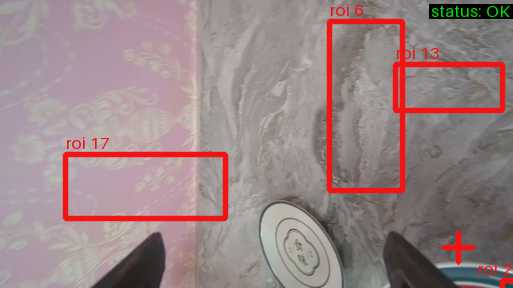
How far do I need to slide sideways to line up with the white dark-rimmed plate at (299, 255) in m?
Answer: right 0.050
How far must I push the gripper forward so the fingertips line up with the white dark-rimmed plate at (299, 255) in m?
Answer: 0.203
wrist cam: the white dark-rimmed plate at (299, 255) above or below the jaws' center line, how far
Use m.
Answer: down 0.314
